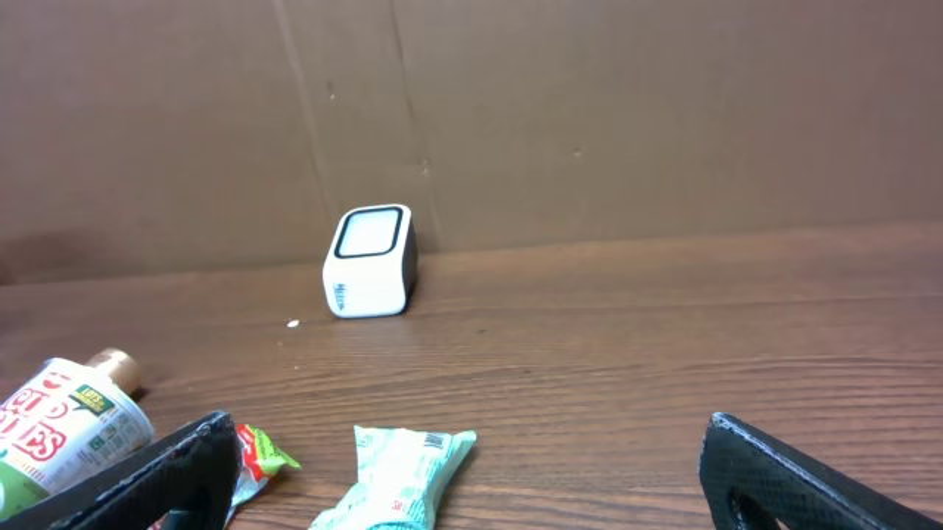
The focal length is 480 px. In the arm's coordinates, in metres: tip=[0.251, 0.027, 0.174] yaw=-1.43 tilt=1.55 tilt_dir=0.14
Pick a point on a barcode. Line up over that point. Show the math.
Barcode: at (433, 439)
Spot straight below the gripper: below the image
Offset right in the image ≈ -0.045 m
Offset up in the image ≈ 0.153 m
Image right, in the arm's axes = (cos(yaw), sin(yaw)) = (cos(-1.43), sin(-1.43)) = (0.140, -0.990)
Image up, in the arm's axes = (-sin(yaw), cos(yaw)) = (0.990, 0.140)
Move = offset right * image right + offset up * image up = -0.045 * (0.140, -0.990) + 0.153 * (0.990, 0.140) = (0.145, 0.066) m
Target = tip + move = (0.251, 0.027) + (0.145, 0.066) = (0.396, 0.093) m
Distance to move = sqrt(0.145^2 + 0.066^2) = 0.159 m
Lined up already (within 0.02 m)? 0.159 >= 0.02, so no
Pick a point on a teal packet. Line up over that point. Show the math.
Teal packet: at (407, 458)
Spot straight below the gripper: below the image
Offset right in the image ≈ -0.059 m
Offset up in the image ≈ 0.138 m
Image right, in the arm's axes = (cos(yaw), sin(yaw)) = (cos(-1.43), sin(-1.43)) = (0.140, -0.990)
Image up, in the arm's axes = (-sin(yaw), cos(yaw)) = (0.990, 0.140)
Move = offset right * image right + offset up * image up = -0.059 * (0.140, -0.990) + 0.138 * (0.990, 0.140) = (0.128, 0.078) m
Target = tip + move = (0.251, 0.027) + (0.128, 0.078) = (0.379, 0.105) m
Distance to move = sqrt(0.128^2 + 0.078^2) = 0.150 m
Lined up already (within 0.02 m)? 0.150 >= 0.02, so no
